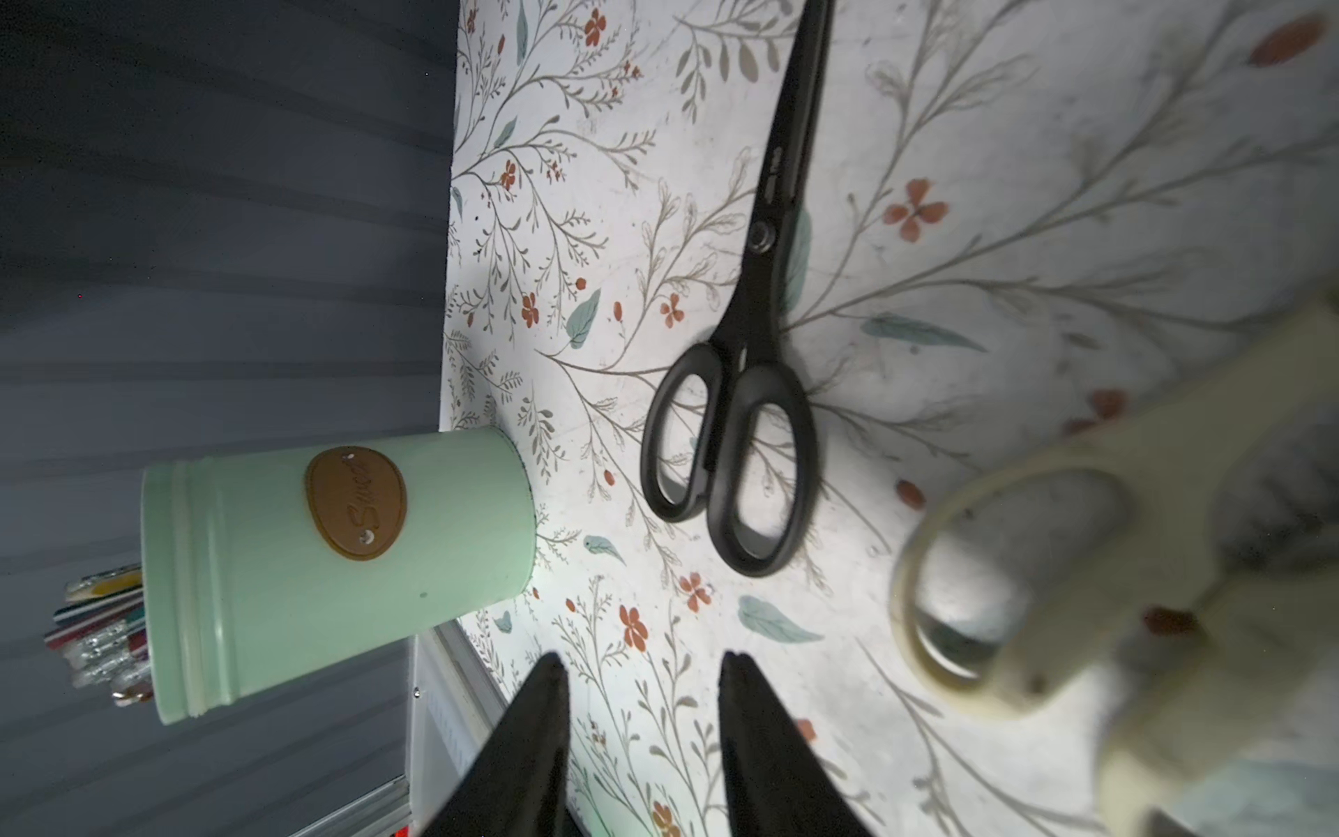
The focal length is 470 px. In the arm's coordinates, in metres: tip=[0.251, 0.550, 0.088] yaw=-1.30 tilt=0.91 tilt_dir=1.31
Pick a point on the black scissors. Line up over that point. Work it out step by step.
Black scissors: pixel (741, 370)
Spot straight below the gripper: (826, 581)
Gap right in the picture ≈ -0.027 m
Gap up in the picture ≈ 0.060 m
Picture right, in the arm's axes = (cos(yaw), sin(yaw)) = (cos(-1.30), sin(-1.30)) = (0.267, -0.964)
Picture up, in the arm's axes = (-sin(yaw), cos(yaw)) = (0.964, 0.267)
Move = gap right · picture right + gap up · picture up = -0.027 · (0.267, -0.964) + 0.060 · (0.964, 0.267) = (0.051, 0.042) m
New position = tip + move = (0.251, 0.550) + (0.051, 0.042) = (0.302, 0.592) m
Distance to move = √(0.051² + 0.042²) = 0.066 m
Lined up before moving (within 0.02 m)? 0.066 ≥ 0.02, so no
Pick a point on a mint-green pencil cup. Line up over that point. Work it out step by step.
Mint-green pencil cup: pixel (314, 553)
Spot straight below the gripper: (826, 581)
Gap right in the picture ≈ -0.173 m
Gap up in the picture ≈ -0.012 m, ignoring height (the point only appears above the landing spot because of the viewpoint)
Picture right, in the arm's axes = (cos(yaw), sin(yaw)) = (cos(-1.30), sin(-1.30)) = (0.267, -0.964)
Picture up, in the arm's axes = (-sin(yaw), cos(yaw)) = (0.964, 0.267)
Move = gap right · picture right + gap up · picture up = -0.173 · (0.267, -0.964) + (-0.012) · (0.964, 0.267) = (-0.058, 0.164) m
New position = tip + move = (0.251, 0.550) + (-0.058, 0.164) = (0.193, 0.714) m
Distance to move = √((-0.058)² + 0.164²) = 0.174 m
Lined up before moving (within 0.02 m)? 0.174 ≥ 0.02, so no
